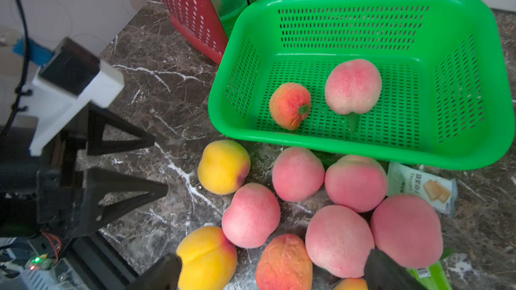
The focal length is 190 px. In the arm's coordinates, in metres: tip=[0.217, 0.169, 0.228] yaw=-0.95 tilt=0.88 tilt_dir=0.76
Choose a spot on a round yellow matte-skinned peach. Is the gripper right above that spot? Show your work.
Round yellow matte-skinned peach: pixel (207, 252)
Where the gripper would land: (296, 248)
Error right in the image: about -0.115 m
Error up in the image: about -0.005 m
Image right, in the arm's axes = (cos(yaw), sin(yaw)) = (cos(-0.95), sin(-0.95)) = (0.582, -0.813)
Image up, in the arm's axes = (-sin(yaw), cos(yaw)) = (0.813, 0.582)
Move = error right * image right + error up * image up = -0.115 * (0.582, -0.813) + (-0.005) * (0.813, 0.582) = (-0.071, 0.091) m
Goal = tip + move = (0.217, 0.169) + (-0.071, 0.091) = (0.146, 0.260) m
Length of the move = sqrt((-0.071)^2 + 0.091^2) = 0.115 m
Lined up (within 0.02 m)? 0.115 >= 0.02, so no
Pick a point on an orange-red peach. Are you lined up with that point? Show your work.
Orange-red peach: pixel (284, 270)
Where the gripper would land: (296, 248)
Error right in the image: about -0.014 m
Error up in the image: about -0.022 m
Image right, in the arm's axes = (cos(yaw), sin(yaw)) = (cos(-0.95), sin(-0.95)) = (0.582, -0.813)
Image up, in the arm's axes = (-sin(yaw), cos(yaw)) = (0.813, 0.582)
Move = error right * image right + error up * image up = -0.014 * (0.582, -0.813) + (-0.022) * (0.813, 0.582) = (-0.026, -0.001) m
Goal = tip + move = (0.217, 0.169) + (-0.026, -0.001) = (0.191, 0.168) m
Length of the move = sqrt((-0.026)^2 + (-0.001)^2) = 0.026 m
Lined up (within 0.02 m)? 0.026 >= 0.02, so no
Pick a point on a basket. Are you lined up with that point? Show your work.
Basket: pixel (440, 120)
Where the gripper would land: (296, 248)
Error right in the image: about 0.225 m
Error up in the image: about 0.170 m
Image right, in the arm's axes = (cos(yaw), sin(yaw)) = (cos(-0.95), sin(-0.95)) = (0.582, -0.813)
Image up, in the arm's axes = (-sin(yaw), cos(yaw)) = (0.813, 0.582)
Move = error right * image right + error up * image up = 0.225 * (0.582, -0.813) + 0.170 * (0.813, 0.582) = (0.269, -0.084) m
Goal = tip + move = (0.217, 0.169) + (0.269, -0.084) = (0.486, 0.085) m
Length of the move = sqrt(0.269^2 + (-0.084)^2) = 0.282 m
Lined up (within 0.02 m)? 0.282 >= 0.02, so no
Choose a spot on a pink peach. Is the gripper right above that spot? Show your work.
Pink peach: pixel (405, 226)
Where the gripper would land: (296, 248)
Error right in the image: about 0.121 m
Error up in the image: about 0.024 m
Image right, in the arm's axes = (cos(yaw), sin(yaw)) = (cos(-0.95), sin(-0.95)) = (0.582, -0.813)
Image up, in the arm's axes = (-sin(yaw), cos(yaw)) = (0.813, 0.582)
Move = error right * image right + error up * image up = 0.121 * (0.582, -0.813) + 0.024 * (0.813, 0.582) = (0.090, -0.084) m
Goal = tip + move = (0.217, 0.169) + (0.090, -0.084) = (0.307, 0.085) m
Length of the move = sqrt(0.090^2 + (-0.084)^2) = 0.123 m
Lined up (within 0.02 m)? 0.123 >= 0.02, so no
